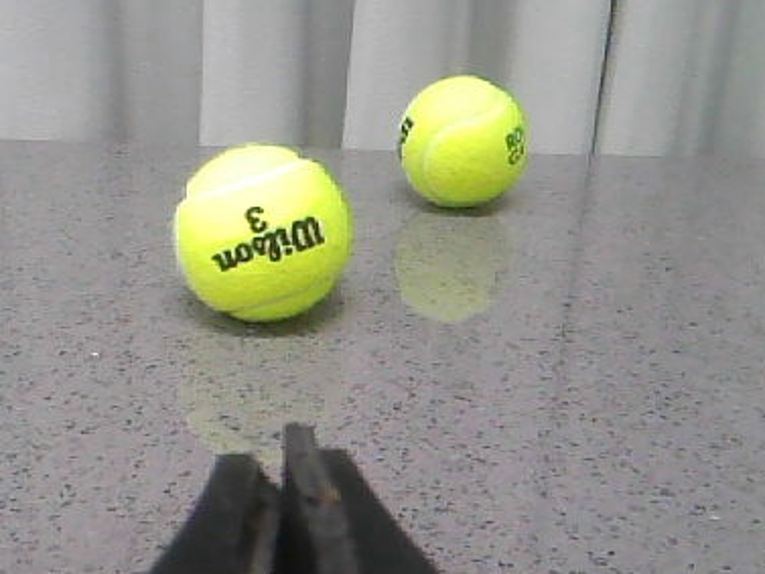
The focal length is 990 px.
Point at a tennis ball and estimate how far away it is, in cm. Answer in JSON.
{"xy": [264, 220], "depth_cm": 36.9}
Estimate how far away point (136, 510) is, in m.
0.284
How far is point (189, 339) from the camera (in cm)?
39.2
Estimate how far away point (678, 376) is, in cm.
36.2
